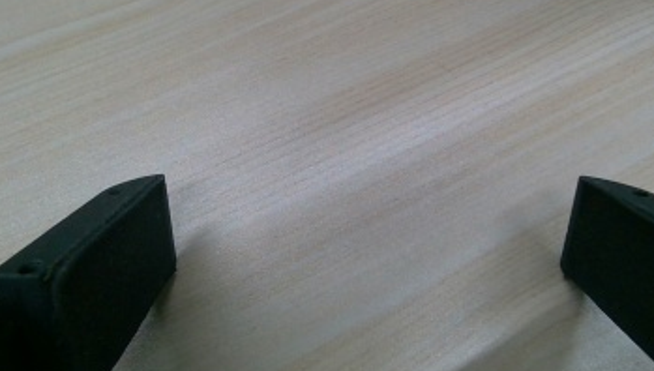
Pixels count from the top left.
Prompt: What is the direct line distance between the spot at (x=535, y=92) and the spot at (x=100, y=90), in inches? Roughly is fine.
Response: The real-world distance between the spot at (x=535, y=92) and the spot at (x=100, y=90) is approximately 5 inches.

Prompt: How far back from the lens is the spot at (x=535, y=92), in inches? Roughly is fine.
Response: The range from the camera to the spot at (x=535, y=92) is 5 inches.

Prompt: Which of the two, the spot at (x=327, y=328) or the spot at (x=220, y=98), is further from the camera?
Response: Of the spot at (x=327, y=328) and the spot at (x=220, y=98), the more distant from the viewpoint is the spot at (x=220, y=98).

Prompt: What's the depth of the spot at (x=386, y=75) in this frame, in inches? Roughly is fine.
Response: The depth of the spot at (x=386, y=75) is 5 inches.

Prompt: Give the range difference of the spot at (x=100, y=90) relative to the spot at (x=90, y=235). (in inches) Roughly is fine.
Response: In this image, the spot at (x=100, y=90) is behind the spot at (x=90, y=235) by roughly 2 inches.

Prompt: What distance is the spot at (x=336, y=210) from the camera at, in inches? Roughly is fine.
Response: Along the camera's viewing axis, the spot at (x=336, y=210) is 4 inches out.

Prompt: If I drew a straight line from the spot at (x=336, y=210) to the spot at (x=327, y=328), how long would it be, in inches? Roughly is fine.
Response: The spot at (x=336, y=210) and the spot at (x=327, y=328) are 1 inch apart.

